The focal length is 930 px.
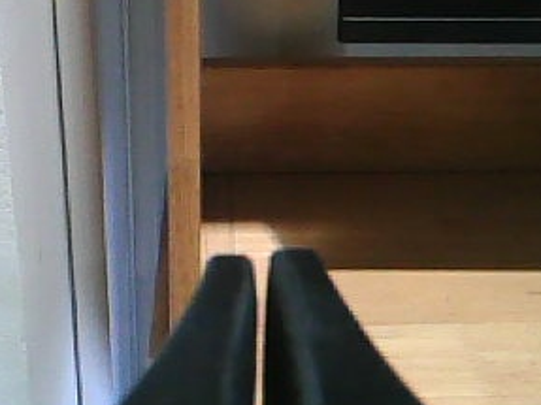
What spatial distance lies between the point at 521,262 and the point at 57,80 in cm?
27.9

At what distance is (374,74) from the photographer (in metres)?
0.62

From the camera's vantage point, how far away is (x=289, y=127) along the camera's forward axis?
64.1 centimetres

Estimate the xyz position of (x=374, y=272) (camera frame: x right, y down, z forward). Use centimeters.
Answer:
(5.9, 3.9, 53.5)

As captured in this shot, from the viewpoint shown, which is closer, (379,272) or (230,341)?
(230,341)

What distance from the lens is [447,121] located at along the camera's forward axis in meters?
0.64

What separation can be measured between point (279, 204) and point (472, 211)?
121 millimetres

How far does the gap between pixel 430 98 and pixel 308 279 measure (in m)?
0.54

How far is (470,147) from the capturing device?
0.65 m

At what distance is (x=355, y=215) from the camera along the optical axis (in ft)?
1.91

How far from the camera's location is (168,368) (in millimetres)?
89

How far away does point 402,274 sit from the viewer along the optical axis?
0.53 m

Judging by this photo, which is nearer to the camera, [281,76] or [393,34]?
[393,34]

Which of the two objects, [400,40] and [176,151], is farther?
[400,40]

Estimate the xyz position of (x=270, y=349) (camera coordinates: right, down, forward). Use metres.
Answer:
(0.000, 0.016, 0.102)

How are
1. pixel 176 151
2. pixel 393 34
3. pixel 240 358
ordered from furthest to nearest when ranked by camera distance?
pixel 393 34 > pixel 176 151 > pixel 240 358

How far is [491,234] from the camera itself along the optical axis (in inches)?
22.11

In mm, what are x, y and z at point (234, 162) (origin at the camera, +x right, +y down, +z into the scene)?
(-26, -28, 655)

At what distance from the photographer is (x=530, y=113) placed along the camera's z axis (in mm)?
639

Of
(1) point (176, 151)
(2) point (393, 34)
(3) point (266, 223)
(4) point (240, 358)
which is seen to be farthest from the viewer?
(3) point (266, 223)

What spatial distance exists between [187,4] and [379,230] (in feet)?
0.86

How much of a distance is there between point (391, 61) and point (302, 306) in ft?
1.77

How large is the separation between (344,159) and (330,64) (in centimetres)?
6.9
